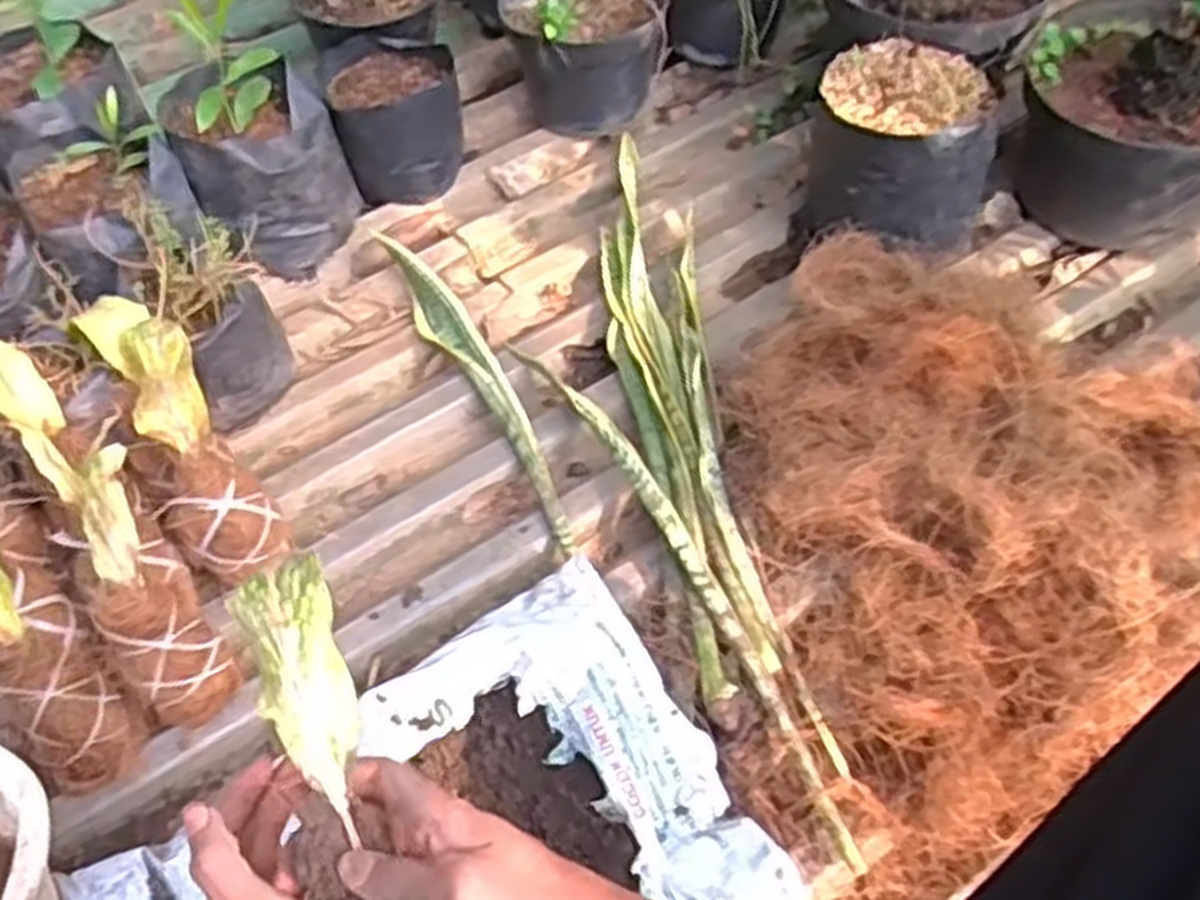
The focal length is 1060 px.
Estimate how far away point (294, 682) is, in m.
0.443
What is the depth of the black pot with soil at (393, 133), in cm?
106.9
